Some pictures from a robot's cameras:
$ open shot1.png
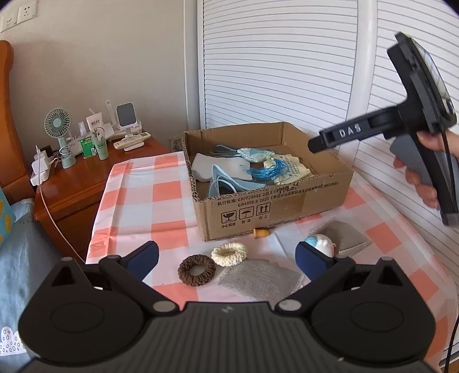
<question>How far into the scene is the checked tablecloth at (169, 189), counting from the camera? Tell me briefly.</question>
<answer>It's 40.1 centimetres away.</answer>
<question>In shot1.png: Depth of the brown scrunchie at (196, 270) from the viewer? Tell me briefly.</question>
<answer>I'd say 25.6 centimetres.</answer>
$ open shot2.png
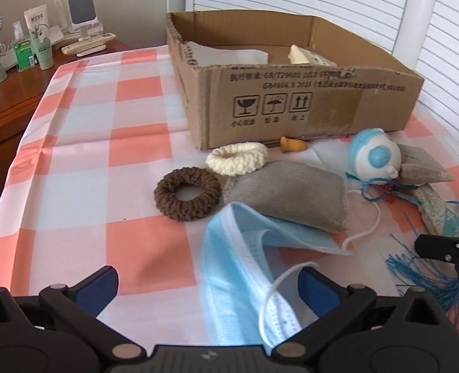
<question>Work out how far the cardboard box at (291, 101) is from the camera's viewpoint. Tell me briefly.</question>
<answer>About 21.8 centimetres.</answer>
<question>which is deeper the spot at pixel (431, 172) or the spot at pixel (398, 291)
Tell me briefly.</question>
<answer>The spot at pixel (431, 172) is further away.</answer>
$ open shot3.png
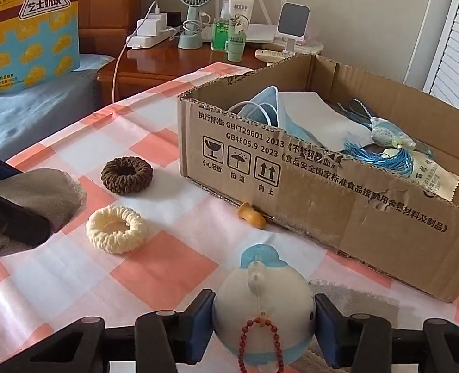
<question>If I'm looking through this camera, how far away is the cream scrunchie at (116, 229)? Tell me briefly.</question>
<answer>Somewhere near 24.9 centimetres.</answer>
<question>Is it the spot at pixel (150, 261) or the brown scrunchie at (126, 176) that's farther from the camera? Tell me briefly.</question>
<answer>The brown scrunchie at (126, 176) is deeper.</answer>
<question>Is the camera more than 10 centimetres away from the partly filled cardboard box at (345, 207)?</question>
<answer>Yep.</answer>
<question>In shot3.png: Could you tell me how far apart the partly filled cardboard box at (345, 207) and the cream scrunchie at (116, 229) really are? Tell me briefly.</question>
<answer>Roughly 16.6 centimetres in a straight line.</answer>
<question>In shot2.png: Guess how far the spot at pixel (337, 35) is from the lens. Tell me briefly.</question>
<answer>I'd say 36.4 centimetres.</answer>
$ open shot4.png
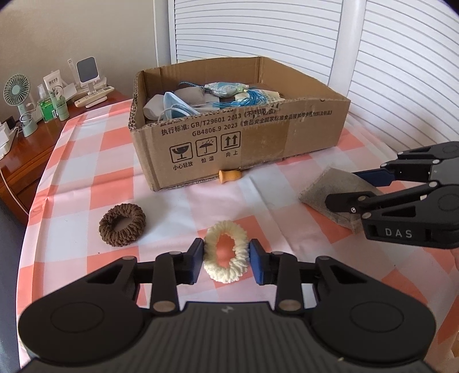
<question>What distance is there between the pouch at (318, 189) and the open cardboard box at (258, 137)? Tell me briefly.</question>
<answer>Estimated: 8.2 centimetres.</answer>
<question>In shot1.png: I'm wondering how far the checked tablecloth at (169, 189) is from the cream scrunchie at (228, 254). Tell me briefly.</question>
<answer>I'd say 19.5 centimetres.</answer>
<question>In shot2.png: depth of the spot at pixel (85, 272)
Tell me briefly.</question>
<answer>Roughly 15.2 centimetres.</answer>
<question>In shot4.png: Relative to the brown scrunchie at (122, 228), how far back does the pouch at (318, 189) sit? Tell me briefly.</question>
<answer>2.7 centimetres farther.</answer>
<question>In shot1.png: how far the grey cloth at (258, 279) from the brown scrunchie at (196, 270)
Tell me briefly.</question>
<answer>Just about 7.9 centimetres.</answer>
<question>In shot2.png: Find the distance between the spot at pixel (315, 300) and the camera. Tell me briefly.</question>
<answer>Maybe 11.7 centimetres.</answer>
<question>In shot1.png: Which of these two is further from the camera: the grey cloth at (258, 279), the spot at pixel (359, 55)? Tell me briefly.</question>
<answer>Farther: the spot at pixel (359, 55)</answer>
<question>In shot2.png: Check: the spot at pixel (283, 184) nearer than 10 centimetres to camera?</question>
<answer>Nope.</answer>
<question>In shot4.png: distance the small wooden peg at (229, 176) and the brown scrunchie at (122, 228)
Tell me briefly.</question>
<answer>Approximately 11.9 centimetres.</answer>
